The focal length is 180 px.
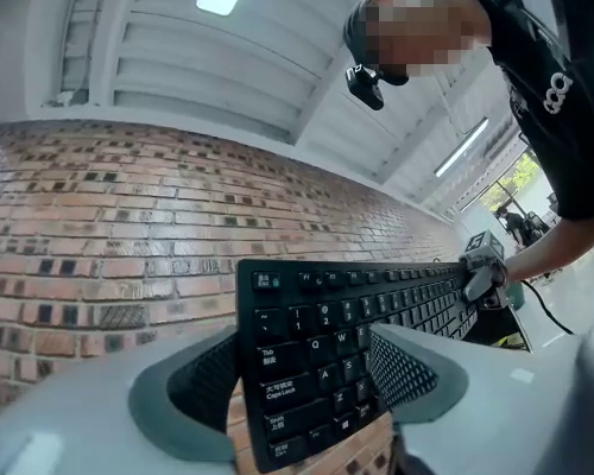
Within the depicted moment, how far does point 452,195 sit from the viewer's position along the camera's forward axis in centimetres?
371.9

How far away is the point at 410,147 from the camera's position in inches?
79.26

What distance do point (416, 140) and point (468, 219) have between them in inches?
162.88

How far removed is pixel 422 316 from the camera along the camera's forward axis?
15.3 cm

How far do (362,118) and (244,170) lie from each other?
1526 millimetres

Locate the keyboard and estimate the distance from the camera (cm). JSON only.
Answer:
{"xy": [309, 356], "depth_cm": 9.2}

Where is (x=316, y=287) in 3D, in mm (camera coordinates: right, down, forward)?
(12, 31, 107)

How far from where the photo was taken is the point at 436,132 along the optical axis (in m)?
1.923

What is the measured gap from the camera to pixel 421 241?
1678 millimetres

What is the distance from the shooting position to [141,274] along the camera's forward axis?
0.370m

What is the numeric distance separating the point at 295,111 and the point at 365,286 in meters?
1.748

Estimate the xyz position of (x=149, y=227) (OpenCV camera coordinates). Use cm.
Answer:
(-43.7, -3.1, 45.1)

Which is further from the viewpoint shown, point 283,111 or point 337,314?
point 283,111

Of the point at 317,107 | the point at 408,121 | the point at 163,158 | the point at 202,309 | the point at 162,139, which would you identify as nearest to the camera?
the point at 202,309

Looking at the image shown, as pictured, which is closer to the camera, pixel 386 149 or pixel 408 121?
pixel 408 121

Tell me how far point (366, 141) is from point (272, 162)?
1.441 metres

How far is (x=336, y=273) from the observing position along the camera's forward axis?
0.115 m

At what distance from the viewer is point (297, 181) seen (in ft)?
3.551
